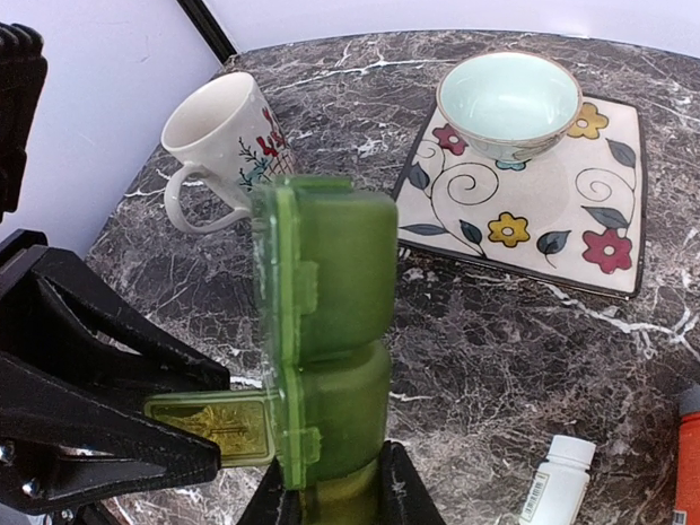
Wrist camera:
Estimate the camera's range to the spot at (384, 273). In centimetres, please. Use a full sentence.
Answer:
The distance between the lens and the spot at (384, 273) is 6.5 cm.
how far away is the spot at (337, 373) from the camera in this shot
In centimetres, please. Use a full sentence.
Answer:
In this image, the depth of the spot at (337, 373) is roughly 6.2 cm.
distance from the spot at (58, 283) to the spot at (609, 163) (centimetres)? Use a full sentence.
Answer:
Measured in 3D, the distance from the spot at (58, 283) to the spot at (609, 163) is 37.3 cm.
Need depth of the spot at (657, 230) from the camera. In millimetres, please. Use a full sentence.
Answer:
Seen from the camera, the spot at (657, 230) lies at a depth of 244 mm.
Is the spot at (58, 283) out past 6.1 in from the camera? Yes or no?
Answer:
No
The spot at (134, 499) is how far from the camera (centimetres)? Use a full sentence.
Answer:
In camera coordinates, the spot at (134, 499) has a depth of 28.1 cm.
